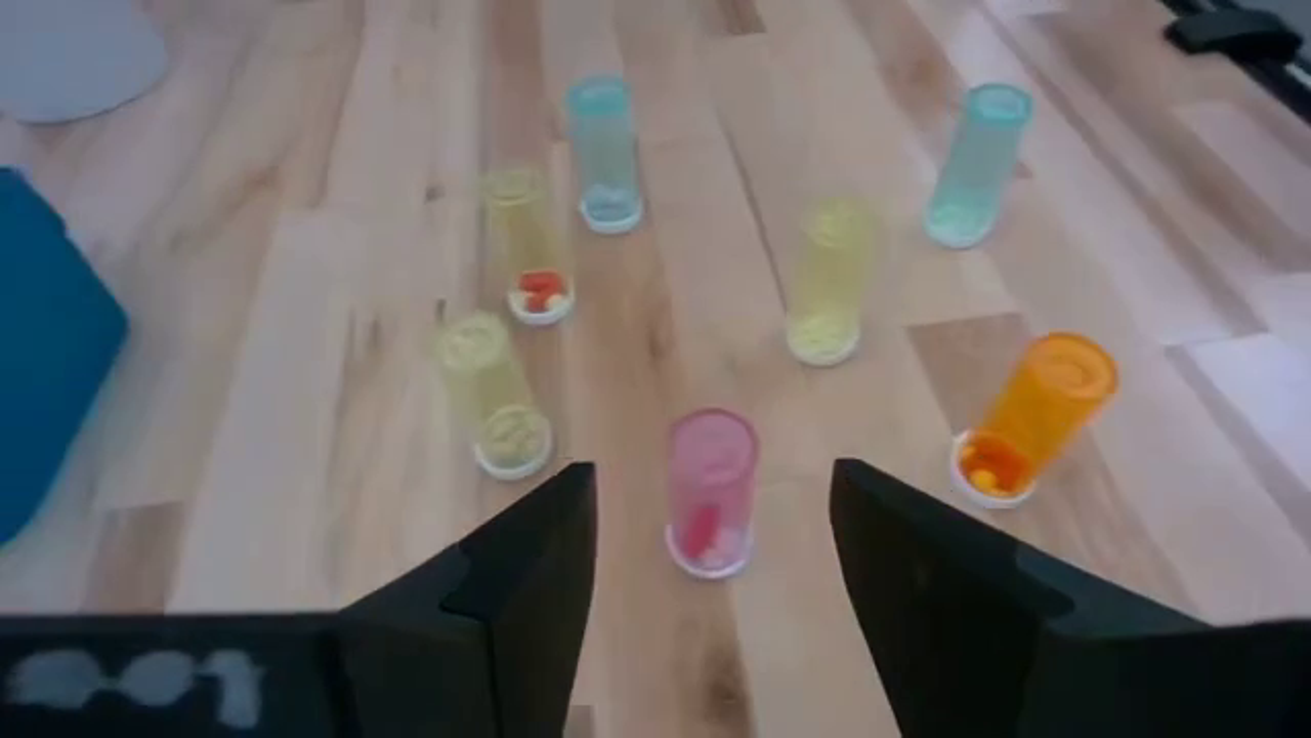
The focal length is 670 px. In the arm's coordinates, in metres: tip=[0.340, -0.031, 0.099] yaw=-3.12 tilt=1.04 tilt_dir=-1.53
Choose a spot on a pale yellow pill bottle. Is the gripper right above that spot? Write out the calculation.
Pale yellow pill bottle: pixel (502, 419)
Where the gripper would land: (714, 671)
Error right in the image ≈ -0.063 m
Error up in the image ≈ 0.066 m
Image right, in the arm's axes = (cos(yaw), sin(yaw)) = (cos(-3.12), sin(-3.12)) = (-1.000, -0.022)
Image up, in the arm's axes = (-sin(yaw), cos(yaw)) = (0.022, -1.000)
Move = error right × image right + error up × image up = -0.063 × (-1.000, -0.022) + 0.066 × (0.022, -1.000) = (0.064, -0.065) m
Target = tip + move = (0.340, -0.031) + (0.064, -0.065) = (0.404, -0.096) m
Distance to move = √(0.064² + (-0.065)²) = 0.091 m
Lined up (within 0.02 m)? 0.091 ≥ 0.02, so no
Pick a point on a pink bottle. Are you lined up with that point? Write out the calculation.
Pink bottle: pixel (711, 443)
Where the gripper would land: (714, 671)
Error right in the image ≈ 0.001 m
Error up in the image ≈ 0.035 m
Image right, in the arm's axes = (cos(yaw), sin(yaw)) = (cos(-3.12), sin(-3.12)) = (-1.000, -0.022)
Image up, in the arm's axes = (-sin(yaw), cos(yaw)) = (0.022, -1.000)
Move = error right × image right + error up × image up = 0.001 × (-1.000, -0.022) + 0.035 × (0.022, -1.000) = (0.000, -0.035) m
Target = tip + move = (0.340, -0.031) + (0.000, -0.035) = (0.340, -0.066) m
Distance to move = √(0.000² + (-0.035)²) = 0.035 m
Lined up (within 0.02 m)? 0.035 ≥ 0.02, so no
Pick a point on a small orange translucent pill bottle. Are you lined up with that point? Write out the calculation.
Small orange translucent pill bottle: pixel (1062, 382)
Where the gripper would land: (714, 671)
Error right in the image ≈ 0.090 m
Error up in the image ≈ 0.050 m
Image right, in the arm's axes = (cos(yaw), sin(yaw)) = (cos(-3.12), sin(-3.12)) = (-1.000, -0.022)
Image up, in the arm's axes = (-sin(yaw), cos(yaw)) = (0.022, -1.000)
Move = error right × image right + error up × image up = 0.090 × (-1.000, -0.022) + 0.050 × (0.022, -1.000) = (-0.089, -0.052) m
Target = tip + move = (0.340, -0.031) + (-0.089, -0.052) = (0.251, -0.083) m
Distance to move = √((-0.089)² + (-0.052)²) = 0.103 m
Lined up (within 0.02 m)? 0.103 ≥ 0.02, so no
